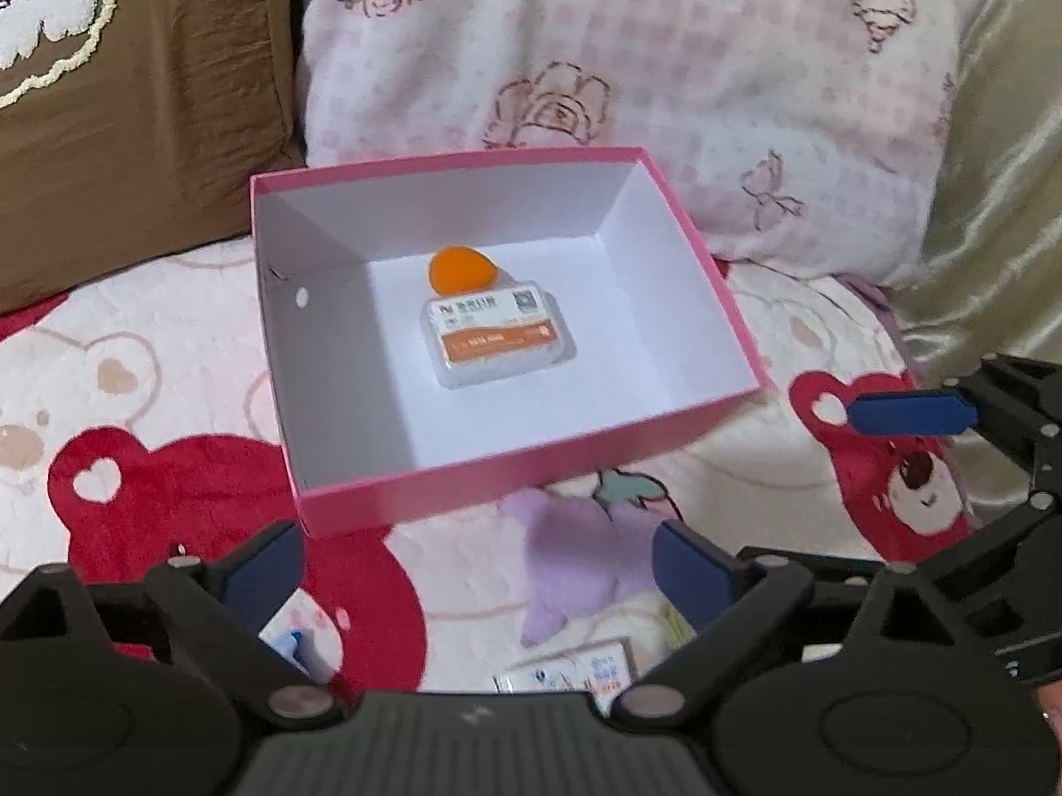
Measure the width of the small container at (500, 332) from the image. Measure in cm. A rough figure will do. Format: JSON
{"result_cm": 6}
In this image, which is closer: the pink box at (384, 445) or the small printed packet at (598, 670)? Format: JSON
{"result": "small printed packet"}
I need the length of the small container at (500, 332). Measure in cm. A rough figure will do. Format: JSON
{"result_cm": 10}
